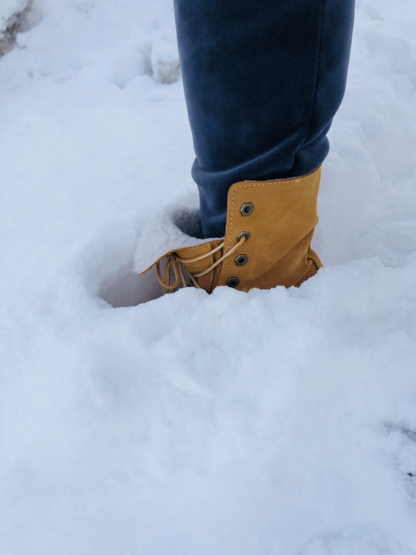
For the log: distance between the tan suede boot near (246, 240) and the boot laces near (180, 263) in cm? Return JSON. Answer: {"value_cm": 9.5}
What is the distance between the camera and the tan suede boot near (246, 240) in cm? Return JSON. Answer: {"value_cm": 67.7}
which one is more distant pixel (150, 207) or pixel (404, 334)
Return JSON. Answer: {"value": "pixel (150, 207)"}
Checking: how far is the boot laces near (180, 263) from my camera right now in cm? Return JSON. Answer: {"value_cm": 72.0}
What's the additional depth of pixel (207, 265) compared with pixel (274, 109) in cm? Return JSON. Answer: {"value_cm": 12.0}
